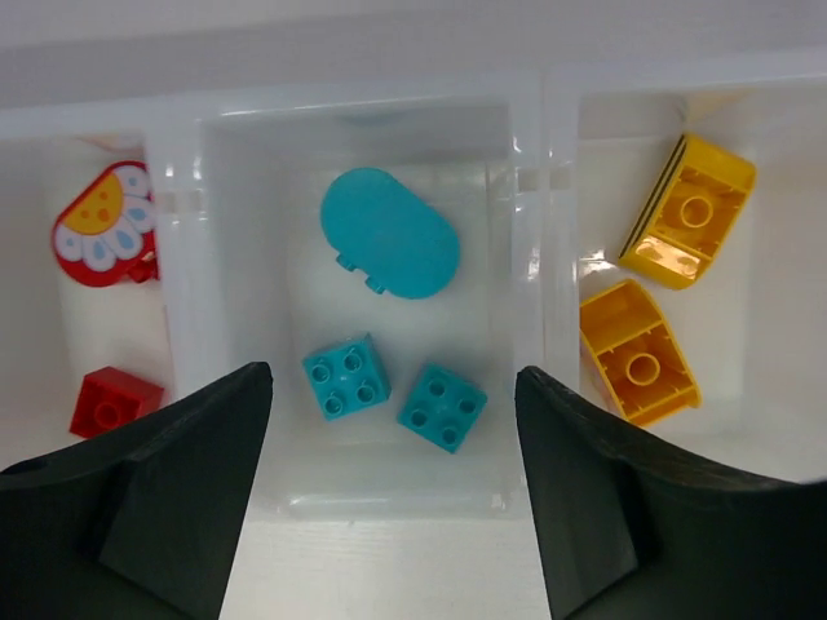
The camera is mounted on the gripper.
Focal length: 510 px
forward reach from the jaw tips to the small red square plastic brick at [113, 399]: 4.1 cm.
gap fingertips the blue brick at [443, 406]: 8.9 cm.
